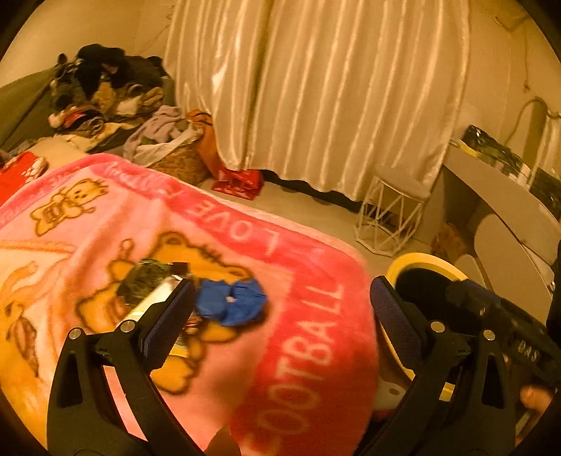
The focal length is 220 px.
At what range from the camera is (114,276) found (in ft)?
0.677

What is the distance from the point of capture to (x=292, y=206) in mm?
1431

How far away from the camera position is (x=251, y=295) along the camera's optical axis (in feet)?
0.702

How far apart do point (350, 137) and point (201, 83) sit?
3.672 feet

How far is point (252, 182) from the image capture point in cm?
142.7

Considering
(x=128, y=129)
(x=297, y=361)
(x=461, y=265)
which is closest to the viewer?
(x=297, y=361)

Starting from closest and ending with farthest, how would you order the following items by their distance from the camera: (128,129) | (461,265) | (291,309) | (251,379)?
(251,379) → (291,309) → (461,265) → (128,129)

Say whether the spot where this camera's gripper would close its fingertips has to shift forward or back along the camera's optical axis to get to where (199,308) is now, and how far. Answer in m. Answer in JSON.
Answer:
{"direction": "forward", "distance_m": 0.056}

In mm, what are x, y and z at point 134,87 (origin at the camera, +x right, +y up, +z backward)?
(-1030, 959, -1031)

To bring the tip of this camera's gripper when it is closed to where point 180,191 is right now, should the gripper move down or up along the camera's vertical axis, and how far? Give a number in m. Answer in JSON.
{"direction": "up", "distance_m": 0.093}

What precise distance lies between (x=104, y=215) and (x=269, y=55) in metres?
1.288

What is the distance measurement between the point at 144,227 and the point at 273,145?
123.5 centimetres

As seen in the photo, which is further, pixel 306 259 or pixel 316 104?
pixel 316 104

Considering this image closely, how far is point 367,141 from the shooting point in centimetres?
117.6

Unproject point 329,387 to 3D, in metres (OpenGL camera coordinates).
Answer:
(0.048, -0.163, -0.165)

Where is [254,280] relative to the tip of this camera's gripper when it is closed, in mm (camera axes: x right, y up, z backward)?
(-30, -31, -109)

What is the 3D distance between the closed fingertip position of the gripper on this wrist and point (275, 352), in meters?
0.113

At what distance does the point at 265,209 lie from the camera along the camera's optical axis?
53.16 inches

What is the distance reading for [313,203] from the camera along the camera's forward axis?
1.493 metres

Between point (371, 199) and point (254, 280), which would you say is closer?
point (254, 280)

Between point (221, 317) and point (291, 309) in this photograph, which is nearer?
point (221, 317)

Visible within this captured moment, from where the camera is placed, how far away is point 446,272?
31.2cm

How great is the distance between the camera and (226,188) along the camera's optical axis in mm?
1432

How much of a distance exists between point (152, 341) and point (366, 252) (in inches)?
48.66

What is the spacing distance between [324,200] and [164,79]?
1645mm

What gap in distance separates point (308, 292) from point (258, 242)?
0.106 metres

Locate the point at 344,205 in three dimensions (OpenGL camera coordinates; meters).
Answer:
(0.459, 0.128, -1.495)
